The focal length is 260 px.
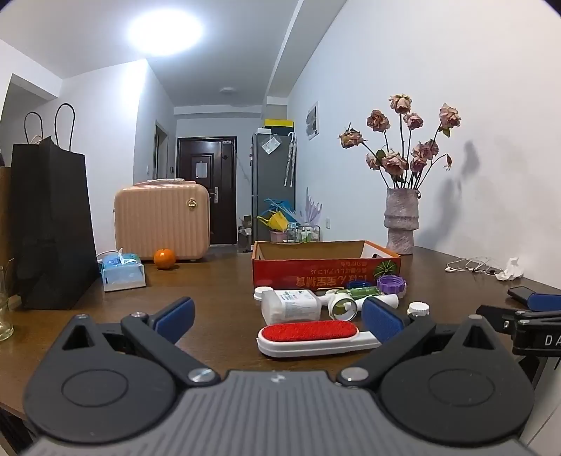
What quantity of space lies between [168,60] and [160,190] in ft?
9.965

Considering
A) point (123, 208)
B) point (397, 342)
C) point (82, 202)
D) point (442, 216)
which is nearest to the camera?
point (397, 342)

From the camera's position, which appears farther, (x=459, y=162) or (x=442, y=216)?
(x=442, y=216)

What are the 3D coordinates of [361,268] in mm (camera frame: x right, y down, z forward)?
(177, 73, 544)

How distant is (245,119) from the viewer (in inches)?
194.33

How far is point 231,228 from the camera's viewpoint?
17.031ft

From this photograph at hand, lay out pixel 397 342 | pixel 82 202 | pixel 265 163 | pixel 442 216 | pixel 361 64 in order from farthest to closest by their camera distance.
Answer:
pixel 265 163
pixel 361 64
pixel 442 216
pixel 82 202
pixel 397 342

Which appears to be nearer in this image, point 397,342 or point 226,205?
point 397,342

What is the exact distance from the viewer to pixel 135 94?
8.198 feet

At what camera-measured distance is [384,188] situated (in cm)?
138.5

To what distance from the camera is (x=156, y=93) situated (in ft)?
10.337

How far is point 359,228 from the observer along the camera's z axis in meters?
1.726

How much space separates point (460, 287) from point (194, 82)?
421.1 cm

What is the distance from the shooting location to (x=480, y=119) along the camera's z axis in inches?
25.60

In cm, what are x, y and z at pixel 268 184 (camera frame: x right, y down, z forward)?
(-14.0, -66.1, 343.8)

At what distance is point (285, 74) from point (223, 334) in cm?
352.7

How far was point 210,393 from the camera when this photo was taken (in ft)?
0.167

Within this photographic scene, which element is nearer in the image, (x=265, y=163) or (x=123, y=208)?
(x=123, y=208)

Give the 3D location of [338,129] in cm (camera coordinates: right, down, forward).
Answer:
(48.5, -85.1, 197.9)

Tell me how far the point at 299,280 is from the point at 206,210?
1.305 feet

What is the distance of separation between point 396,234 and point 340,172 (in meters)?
1.206

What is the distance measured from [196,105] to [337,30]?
3.517 meters

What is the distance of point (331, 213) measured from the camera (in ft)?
7.357
